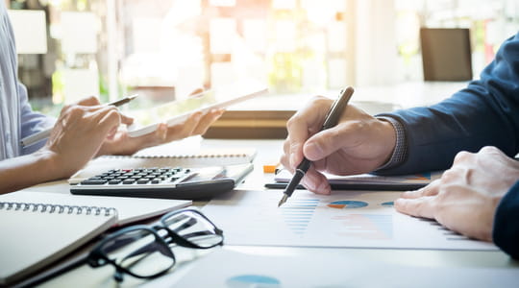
Depth check: is the spot at pixel (488, 99) in front of the paper at pixel (330, 222) from the camera's point of view?
[A] Yes [B] No
B
So how far away from us is the tablet at pixel (192, 107) in this picture?
[A] 45.3in [B] 91.7in
A
what is distance of the eyeglasses at pixel (155, 244) to the camera
[A] 39.7in [B] 27.0in
B
